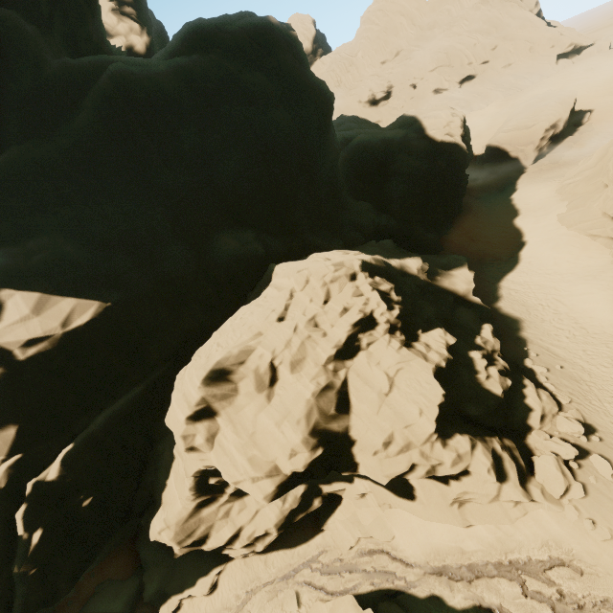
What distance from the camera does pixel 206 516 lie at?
14820 mm

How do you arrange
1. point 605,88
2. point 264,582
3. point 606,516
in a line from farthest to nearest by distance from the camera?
point 605,88 → point 264,582 → point 606,516

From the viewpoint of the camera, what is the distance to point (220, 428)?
11648 mm

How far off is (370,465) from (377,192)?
3075 cm

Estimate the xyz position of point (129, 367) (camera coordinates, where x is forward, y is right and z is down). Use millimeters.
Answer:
(17766, -10243, 3525)

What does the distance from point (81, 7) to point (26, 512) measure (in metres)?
37.6

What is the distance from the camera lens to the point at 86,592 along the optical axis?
18.0 metres

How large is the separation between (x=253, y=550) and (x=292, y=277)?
46.1 ft

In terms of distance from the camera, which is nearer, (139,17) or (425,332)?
(425,332)

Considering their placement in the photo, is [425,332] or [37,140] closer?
[425,332]

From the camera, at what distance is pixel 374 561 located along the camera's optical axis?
15.0 meters

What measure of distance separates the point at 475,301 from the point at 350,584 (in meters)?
19.1

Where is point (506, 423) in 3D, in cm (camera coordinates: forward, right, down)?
(1495, 974, 572)

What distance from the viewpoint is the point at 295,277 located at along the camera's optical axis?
15.2 m

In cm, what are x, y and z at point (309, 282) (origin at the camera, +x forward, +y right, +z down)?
(1524, 17, -121)

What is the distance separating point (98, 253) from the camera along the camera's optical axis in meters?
18.2

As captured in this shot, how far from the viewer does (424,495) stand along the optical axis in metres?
13.8

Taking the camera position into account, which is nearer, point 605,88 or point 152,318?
point 152,318

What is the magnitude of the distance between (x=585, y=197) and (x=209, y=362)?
32.7 metres

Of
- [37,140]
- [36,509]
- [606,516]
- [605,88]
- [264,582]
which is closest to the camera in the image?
[606,516]

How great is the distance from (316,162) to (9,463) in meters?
27.0

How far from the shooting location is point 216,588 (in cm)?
1622

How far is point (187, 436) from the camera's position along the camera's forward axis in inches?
450
